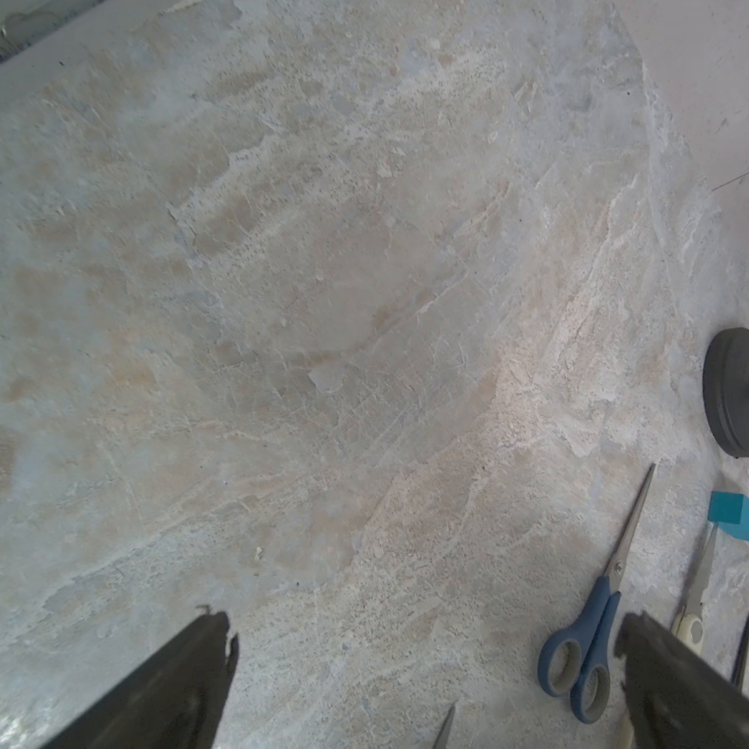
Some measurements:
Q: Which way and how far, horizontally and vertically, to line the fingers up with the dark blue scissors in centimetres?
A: right 9.7 centimetres / down 16.0 centimetres
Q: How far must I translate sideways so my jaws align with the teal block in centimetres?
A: right 25.2 centimetres
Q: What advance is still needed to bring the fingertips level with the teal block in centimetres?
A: 20.0 centimetres
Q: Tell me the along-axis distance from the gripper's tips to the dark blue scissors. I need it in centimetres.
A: 10.7 centimetres
